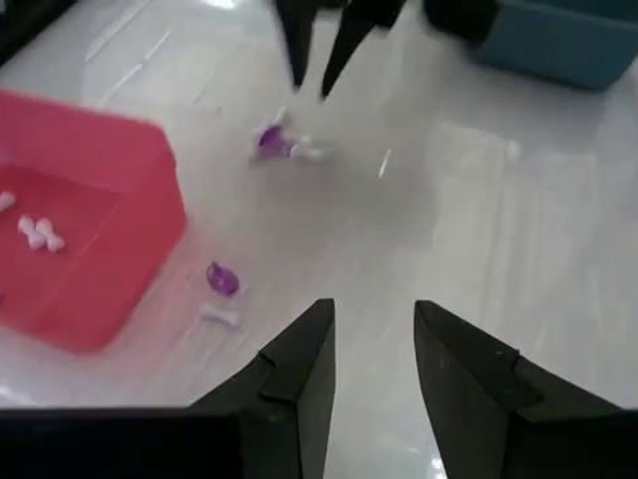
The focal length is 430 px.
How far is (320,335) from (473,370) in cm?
2.8

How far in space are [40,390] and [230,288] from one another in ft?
0.367

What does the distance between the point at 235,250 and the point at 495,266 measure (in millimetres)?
161

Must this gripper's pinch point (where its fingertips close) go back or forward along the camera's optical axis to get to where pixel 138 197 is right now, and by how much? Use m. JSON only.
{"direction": "forward", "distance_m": 0.120}

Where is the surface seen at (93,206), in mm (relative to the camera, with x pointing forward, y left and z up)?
(298, 153, 22)

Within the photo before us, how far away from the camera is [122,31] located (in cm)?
42.1

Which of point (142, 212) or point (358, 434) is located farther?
point (142, 212)

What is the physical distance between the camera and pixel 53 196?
30.5cm

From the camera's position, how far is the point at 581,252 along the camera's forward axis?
0.849 feet

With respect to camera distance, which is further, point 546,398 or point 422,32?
point 422,32

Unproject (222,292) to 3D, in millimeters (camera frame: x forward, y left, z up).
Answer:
(257, 57, -31)

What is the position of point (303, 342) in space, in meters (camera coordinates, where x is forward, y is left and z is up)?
(0.079, 0.003, -0.019)

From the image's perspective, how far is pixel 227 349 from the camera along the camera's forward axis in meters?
0.239

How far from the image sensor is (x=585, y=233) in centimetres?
26.6

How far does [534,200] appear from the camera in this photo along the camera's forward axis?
0.283 meters

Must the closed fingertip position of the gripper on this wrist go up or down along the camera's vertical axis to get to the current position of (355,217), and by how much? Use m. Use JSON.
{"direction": "up", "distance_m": 0.034}

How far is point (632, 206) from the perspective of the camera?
27.5 cm

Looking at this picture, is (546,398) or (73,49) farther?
(73,49)

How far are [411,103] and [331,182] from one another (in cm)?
10.4

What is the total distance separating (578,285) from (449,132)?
14.3cm

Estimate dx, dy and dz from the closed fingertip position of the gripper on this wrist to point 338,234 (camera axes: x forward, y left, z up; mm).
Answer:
(168, 2, 23)

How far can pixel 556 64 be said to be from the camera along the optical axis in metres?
0.332

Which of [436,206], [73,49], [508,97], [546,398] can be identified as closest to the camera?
[546,398]

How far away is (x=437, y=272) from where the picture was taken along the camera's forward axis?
0.257 metres

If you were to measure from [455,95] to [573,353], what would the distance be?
0.714 feet

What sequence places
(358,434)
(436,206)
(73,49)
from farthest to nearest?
(73,49), (436,206), (358,434)

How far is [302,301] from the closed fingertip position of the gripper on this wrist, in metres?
0.146
